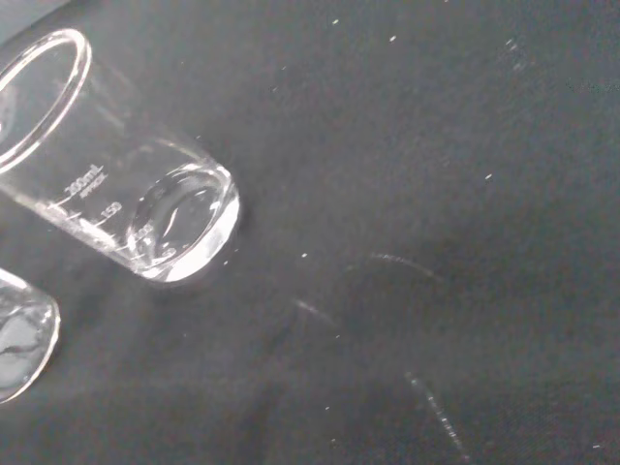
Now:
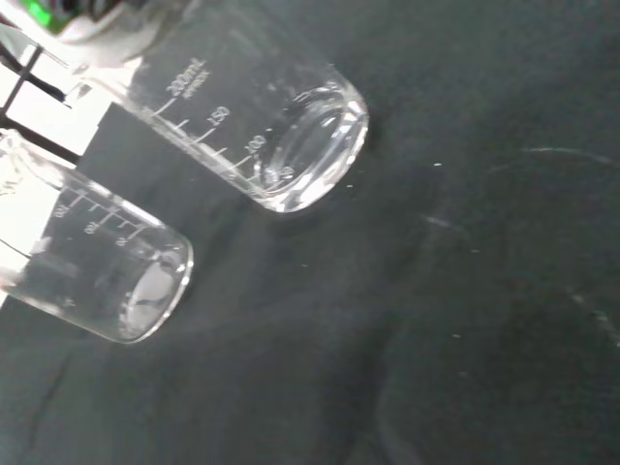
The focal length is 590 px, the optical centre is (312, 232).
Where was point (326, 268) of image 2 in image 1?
[207, 340]
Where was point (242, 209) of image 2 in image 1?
[111, 271]
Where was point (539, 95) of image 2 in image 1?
[381, 209]
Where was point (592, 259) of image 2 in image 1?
[422, 351]
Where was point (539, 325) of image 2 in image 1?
[387, 401]
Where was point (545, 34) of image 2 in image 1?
[384, 157]
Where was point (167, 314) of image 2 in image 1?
[35, 372]
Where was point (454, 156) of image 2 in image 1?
[317, 250]
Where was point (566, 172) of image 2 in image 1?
[402, 279]
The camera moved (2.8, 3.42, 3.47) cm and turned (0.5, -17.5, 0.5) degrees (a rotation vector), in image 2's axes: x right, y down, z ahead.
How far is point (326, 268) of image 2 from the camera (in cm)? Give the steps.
In image 1: (207, 340)
Lens distortion: small
Corrected for the turn = (207, 340) rotated by (-0.5, 17.5, -0.5) degrees = (390, 345)
Parallax in y = 345 − 268 = 77 px
Pixels from centre = 345 − 232 = 113 px
Depth = (focal length × move down − pixels from centre × move ahead) ÷ parallax = (590 × 3.42 − 113 × 3.47) ÷ 77 = (2017.8 − 392.11) ÷ 77 = 1625.69 ÷ 77 = 21.1 cm
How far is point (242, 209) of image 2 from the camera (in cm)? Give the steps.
In image 1: (111, 271)
Lens distortion: small
Corrected for the turn = (111, 271) rotated by (-0.5, 17.5, -0.5) degrees = (299, 275)
Parallax in y = 275 − 209 = 66 px
Pixels from centre = 275 − 232 = 43 px
Depth = (focal length × move down − pixels from centre × move ahead) ÷ parallax = (590 × 3.42 − 43 × 3.47) ÷ 66 = (2017.8 − 149.21) ÷ 66 = 1868.59 ÷ 66 = 28.3 cm
